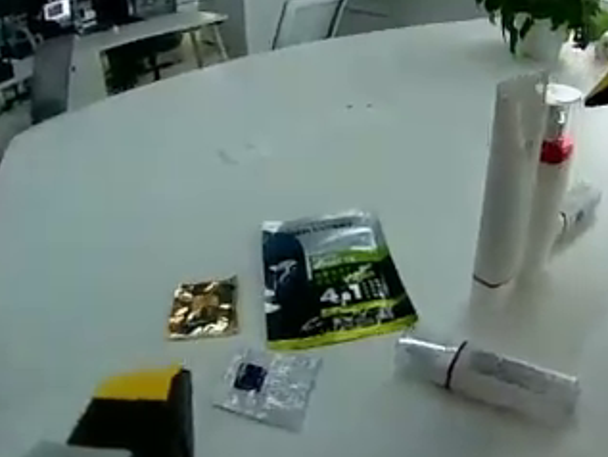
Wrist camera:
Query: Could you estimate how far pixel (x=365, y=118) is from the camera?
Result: 0.627 metres
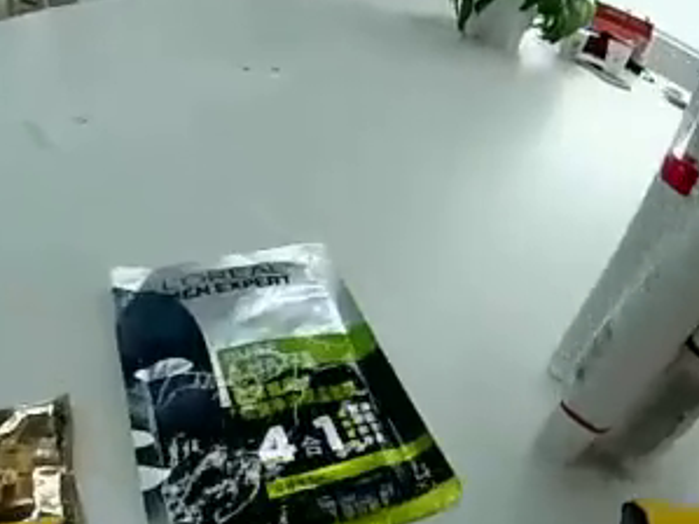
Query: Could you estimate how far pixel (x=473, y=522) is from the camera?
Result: 0.170 metres
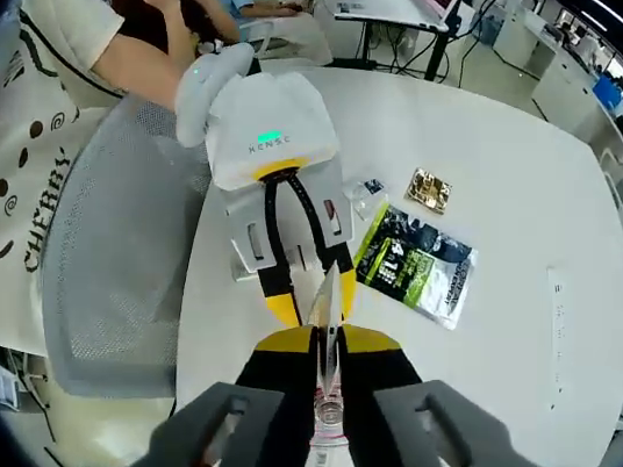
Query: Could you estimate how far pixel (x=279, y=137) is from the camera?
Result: 0.098 metres
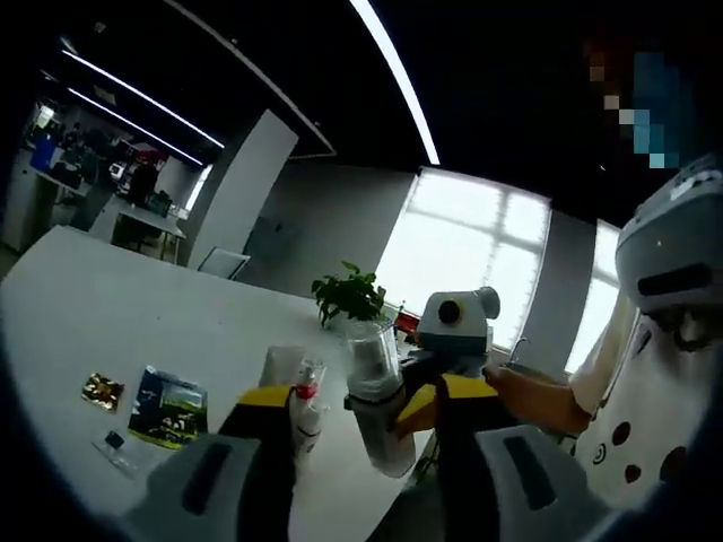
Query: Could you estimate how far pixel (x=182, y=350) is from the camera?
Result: 0.357 metres
